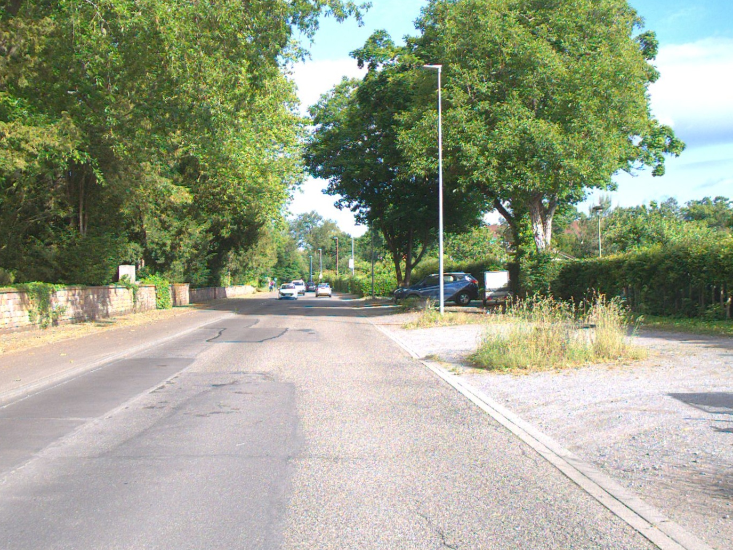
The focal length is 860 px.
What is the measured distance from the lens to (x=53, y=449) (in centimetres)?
782

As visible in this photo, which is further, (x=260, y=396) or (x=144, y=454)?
(x=260, y=396)

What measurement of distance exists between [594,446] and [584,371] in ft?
17.6

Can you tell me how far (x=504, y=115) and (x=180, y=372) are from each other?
1977 centimetres

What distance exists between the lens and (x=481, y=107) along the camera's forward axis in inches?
1223

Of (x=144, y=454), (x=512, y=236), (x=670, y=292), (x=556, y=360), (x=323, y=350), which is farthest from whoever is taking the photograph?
(x=512, y=236)

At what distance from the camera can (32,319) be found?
26.4m

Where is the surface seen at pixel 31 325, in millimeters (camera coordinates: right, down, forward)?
(-10378, 1492, 26378)

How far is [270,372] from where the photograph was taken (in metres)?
14.6

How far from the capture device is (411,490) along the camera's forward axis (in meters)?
6.26

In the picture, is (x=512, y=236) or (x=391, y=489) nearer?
(x=391, y=489)

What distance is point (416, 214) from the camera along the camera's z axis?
53.9m

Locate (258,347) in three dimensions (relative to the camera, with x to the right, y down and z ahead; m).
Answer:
(-2.49, 1.59, 19.75)

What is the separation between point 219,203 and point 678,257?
157ft

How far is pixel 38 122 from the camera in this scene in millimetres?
22227

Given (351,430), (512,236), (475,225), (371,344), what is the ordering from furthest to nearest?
(475,225), (512,236), (371,344), (351,430)

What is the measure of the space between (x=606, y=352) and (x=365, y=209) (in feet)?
157

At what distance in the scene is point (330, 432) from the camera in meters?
8.79

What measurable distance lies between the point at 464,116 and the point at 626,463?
2489cm

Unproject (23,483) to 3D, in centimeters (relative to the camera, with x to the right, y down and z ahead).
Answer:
(-262, 152, 649)

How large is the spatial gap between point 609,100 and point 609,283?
20.2 ft

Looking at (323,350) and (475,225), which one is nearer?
(323,350)

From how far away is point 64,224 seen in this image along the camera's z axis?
3698 cm
